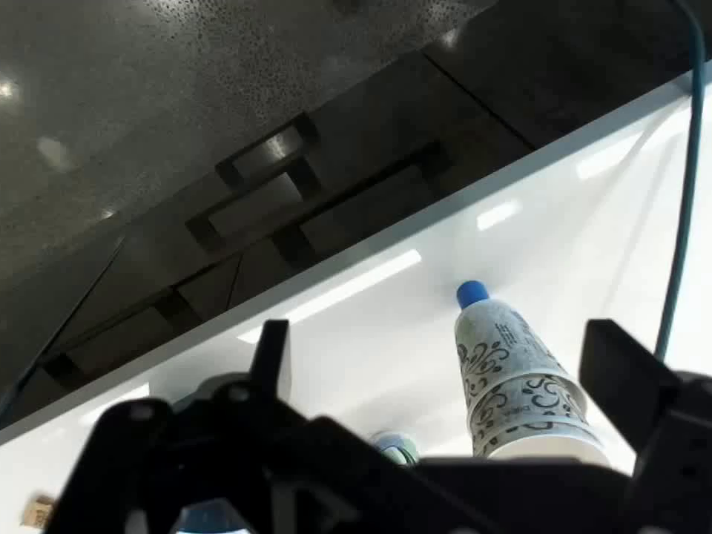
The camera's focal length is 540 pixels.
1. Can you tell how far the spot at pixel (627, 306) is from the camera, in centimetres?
55.1 centimetres
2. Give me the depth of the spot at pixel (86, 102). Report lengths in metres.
1.265 metres
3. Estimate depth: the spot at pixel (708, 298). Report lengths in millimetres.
551 millimetres
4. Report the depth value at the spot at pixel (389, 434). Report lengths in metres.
0.616 metres
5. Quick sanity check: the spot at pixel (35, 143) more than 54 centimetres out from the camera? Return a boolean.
True
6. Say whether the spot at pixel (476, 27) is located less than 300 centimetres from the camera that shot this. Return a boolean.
True
